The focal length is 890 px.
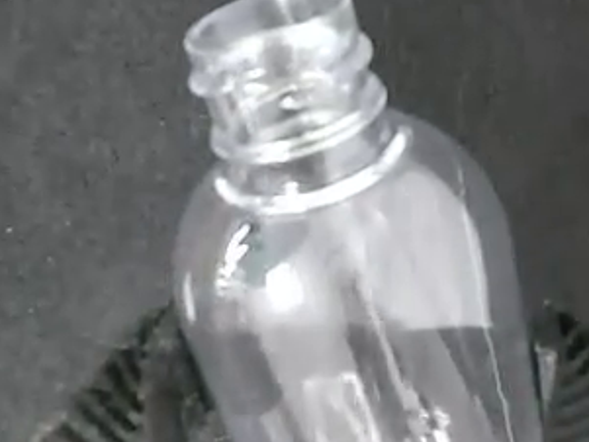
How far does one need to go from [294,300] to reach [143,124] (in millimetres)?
72

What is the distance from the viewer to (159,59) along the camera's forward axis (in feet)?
0.56

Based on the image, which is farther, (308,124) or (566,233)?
(566,233)

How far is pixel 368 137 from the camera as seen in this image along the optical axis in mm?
111

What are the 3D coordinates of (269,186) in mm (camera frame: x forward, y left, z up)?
(111, 3, 4)

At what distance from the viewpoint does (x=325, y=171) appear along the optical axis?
4.35 inches

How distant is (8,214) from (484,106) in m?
0.09

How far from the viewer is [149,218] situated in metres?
0.17

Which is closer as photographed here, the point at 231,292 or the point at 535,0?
the point at 231,292

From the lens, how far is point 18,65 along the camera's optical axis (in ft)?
0.56

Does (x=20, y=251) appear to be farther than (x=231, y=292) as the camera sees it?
Yes

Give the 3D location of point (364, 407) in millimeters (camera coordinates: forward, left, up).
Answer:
(116, -9, -24)

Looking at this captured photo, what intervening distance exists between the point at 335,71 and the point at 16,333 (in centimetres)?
10.1

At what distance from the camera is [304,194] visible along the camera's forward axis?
11.1 centimetres

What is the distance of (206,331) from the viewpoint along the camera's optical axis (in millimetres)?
118

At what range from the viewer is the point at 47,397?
17.9cm

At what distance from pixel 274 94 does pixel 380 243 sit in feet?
0.08

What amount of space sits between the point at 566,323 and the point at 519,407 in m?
0.01

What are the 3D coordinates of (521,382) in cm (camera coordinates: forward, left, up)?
(12.2, -3.2, -2.3)

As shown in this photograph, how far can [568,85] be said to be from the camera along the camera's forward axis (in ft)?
0.55
